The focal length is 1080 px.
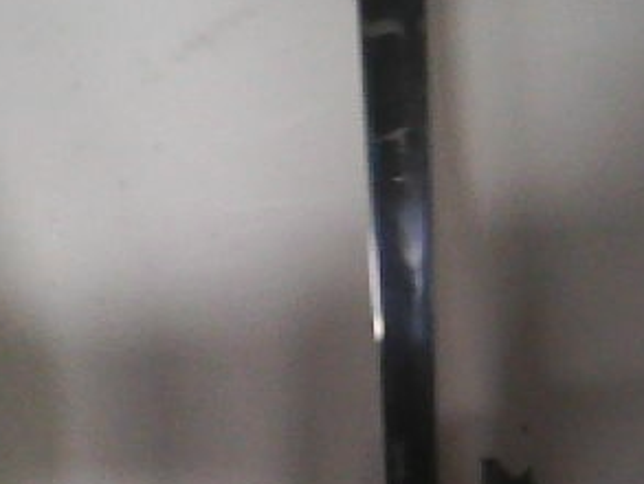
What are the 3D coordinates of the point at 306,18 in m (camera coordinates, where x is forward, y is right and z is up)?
(0.123, -0.002, 0.025)

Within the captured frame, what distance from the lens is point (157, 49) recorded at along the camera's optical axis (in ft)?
0.413

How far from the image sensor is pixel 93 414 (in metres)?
0.136

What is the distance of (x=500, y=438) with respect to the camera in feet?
0.421

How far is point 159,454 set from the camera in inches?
5.33

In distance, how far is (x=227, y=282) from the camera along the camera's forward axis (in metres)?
0.130

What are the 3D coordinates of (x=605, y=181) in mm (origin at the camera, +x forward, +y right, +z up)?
(121, 32, 7)

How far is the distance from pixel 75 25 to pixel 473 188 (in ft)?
0.161

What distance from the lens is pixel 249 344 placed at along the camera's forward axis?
131mm

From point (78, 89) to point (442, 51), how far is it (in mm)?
42

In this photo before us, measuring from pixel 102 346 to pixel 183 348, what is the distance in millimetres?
10

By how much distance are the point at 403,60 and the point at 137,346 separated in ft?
0.155

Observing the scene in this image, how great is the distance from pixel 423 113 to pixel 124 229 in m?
0.038

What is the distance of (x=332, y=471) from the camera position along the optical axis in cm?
13.2

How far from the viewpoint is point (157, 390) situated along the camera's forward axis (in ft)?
0.439

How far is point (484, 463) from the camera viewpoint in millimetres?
129

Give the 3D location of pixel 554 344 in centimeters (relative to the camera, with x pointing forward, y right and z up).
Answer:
(12.5, 2.7, -1.2)

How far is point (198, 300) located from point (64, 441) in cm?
2.6
